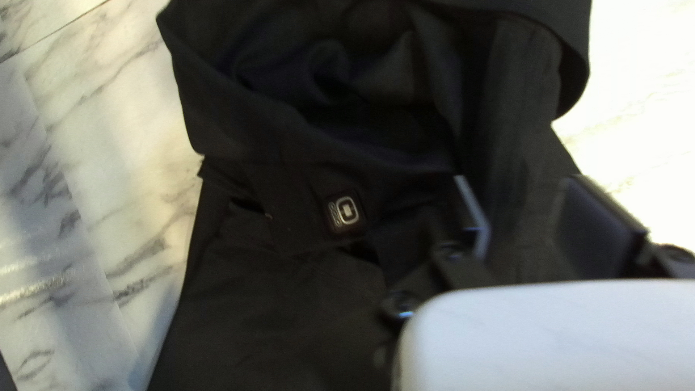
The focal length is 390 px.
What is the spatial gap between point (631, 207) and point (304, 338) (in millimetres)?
219

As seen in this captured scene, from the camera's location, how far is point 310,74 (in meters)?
0.210

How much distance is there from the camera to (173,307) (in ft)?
1.046

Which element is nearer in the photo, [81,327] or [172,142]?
[172,142]

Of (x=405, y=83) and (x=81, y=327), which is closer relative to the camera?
(x=405, y=83)

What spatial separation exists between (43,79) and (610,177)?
1.346ft

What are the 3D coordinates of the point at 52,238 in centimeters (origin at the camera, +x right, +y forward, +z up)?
(-25.5, 33.6, -2.9)

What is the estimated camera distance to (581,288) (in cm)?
7.8

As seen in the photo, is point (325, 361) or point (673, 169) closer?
point (325, 361)

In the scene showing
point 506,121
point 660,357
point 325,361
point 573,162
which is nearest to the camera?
point 660,357

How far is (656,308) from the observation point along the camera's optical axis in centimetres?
7.2

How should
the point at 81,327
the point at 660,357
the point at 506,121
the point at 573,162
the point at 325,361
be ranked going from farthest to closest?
1. the point at 81,327
2. the point at 573,162
3. the point at 506,121
4. the point at 325,361
5. the point at 660,357

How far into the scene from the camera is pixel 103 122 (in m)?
0.303

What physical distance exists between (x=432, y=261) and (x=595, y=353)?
0.047 m

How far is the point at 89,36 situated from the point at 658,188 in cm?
39.4

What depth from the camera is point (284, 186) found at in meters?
0.217

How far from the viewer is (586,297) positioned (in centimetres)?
7.5

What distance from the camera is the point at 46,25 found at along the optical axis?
0.983ft

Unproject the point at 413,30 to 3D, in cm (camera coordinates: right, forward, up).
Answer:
(3.3, 19.8, 8.8)

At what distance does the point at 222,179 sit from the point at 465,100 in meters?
0.165

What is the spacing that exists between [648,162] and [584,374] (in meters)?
0.213

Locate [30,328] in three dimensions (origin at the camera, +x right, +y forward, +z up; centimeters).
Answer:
(-29.4, 36.1, -11.5)

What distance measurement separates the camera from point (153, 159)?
0.298 metres
